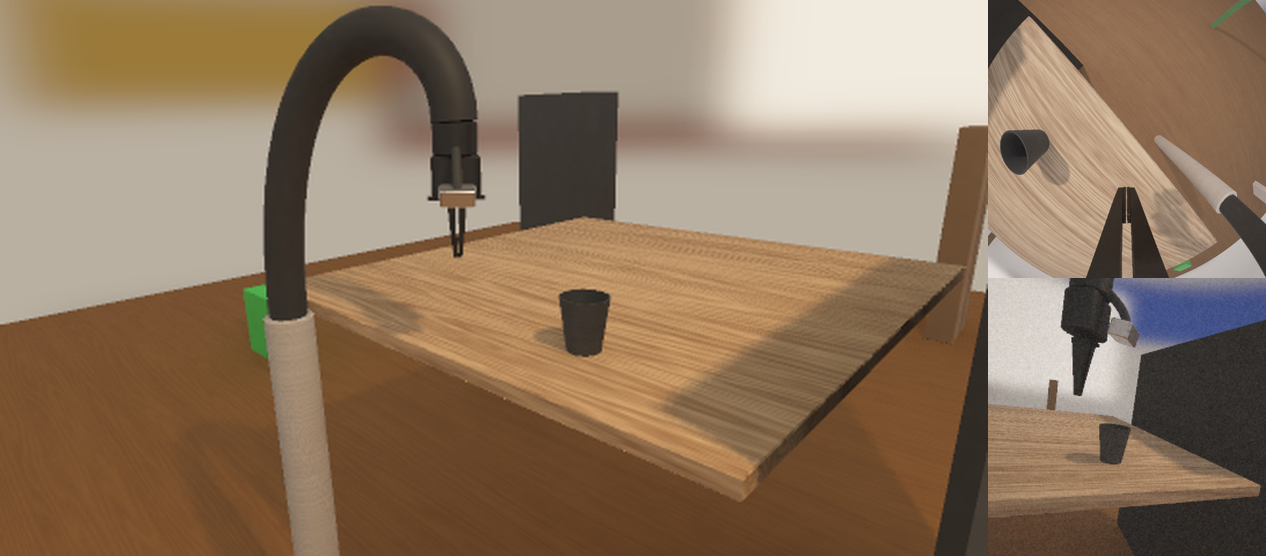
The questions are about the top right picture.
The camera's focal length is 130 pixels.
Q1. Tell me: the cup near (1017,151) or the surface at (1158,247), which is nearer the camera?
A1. The cup near (1017,151).

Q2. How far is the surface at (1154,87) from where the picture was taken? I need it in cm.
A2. ~109.5 cm.

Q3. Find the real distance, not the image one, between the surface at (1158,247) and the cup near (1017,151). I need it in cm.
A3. ~51.6 cm.

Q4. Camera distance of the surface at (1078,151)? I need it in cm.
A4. ~26.2 cm.

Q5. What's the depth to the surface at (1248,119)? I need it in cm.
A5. ~116.9 cm.

